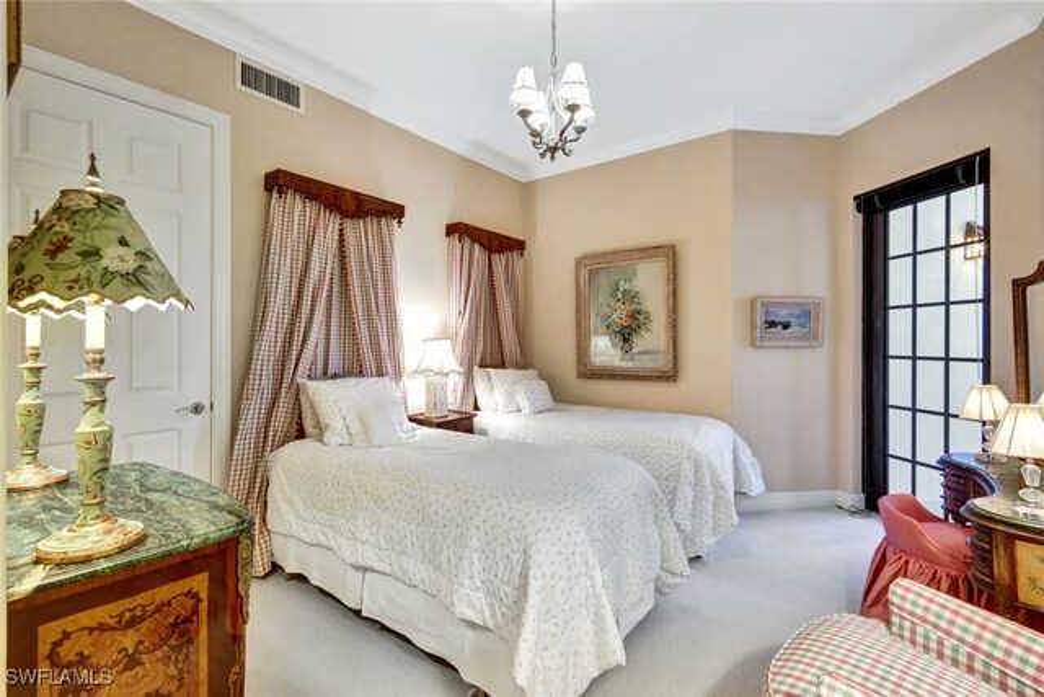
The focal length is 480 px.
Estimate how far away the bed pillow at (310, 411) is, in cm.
295.1
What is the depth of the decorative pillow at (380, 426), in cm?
285.4
